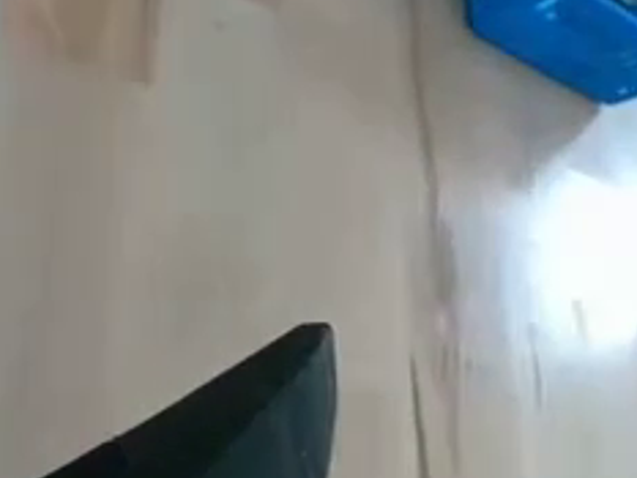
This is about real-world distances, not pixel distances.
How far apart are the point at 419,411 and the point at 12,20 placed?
6.18 inches

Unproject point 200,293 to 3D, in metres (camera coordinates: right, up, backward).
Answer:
(-0.030, -0.015, -0.251)

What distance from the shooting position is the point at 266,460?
3.30 inches

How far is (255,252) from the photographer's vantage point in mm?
266

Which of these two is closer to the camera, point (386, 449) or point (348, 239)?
point (386, 449)

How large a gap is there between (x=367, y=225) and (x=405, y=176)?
0.096 ft

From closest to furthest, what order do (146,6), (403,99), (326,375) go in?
(326,375) < (146,6) < (403,99)

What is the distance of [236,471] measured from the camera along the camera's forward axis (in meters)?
0.077

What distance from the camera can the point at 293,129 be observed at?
293 millimetres

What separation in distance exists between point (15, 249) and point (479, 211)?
0.162 metres

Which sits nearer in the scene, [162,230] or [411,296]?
[162,230]

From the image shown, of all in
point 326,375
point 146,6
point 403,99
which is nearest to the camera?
point 326,375

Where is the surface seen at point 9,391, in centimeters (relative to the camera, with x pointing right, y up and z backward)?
(-6.6, -3.4, -21.6)

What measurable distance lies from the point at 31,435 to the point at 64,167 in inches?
2.71

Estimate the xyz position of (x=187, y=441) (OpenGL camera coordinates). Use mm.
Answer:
(-10, -17, -78)

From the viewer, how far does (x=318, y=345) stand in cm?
10.1

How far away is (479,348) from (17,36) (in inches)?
6.51

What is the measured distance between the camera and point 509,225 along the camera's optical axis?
0.333 metres

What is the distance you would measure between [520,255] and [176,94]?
0.450 feet

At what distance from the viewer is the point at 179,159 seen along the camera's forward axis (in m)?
0.265

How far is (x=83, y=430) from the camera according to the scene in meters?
0.221

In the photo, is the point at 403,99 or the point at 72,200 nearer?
the point at 72,200

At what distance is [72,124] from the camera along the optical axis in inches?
9.89
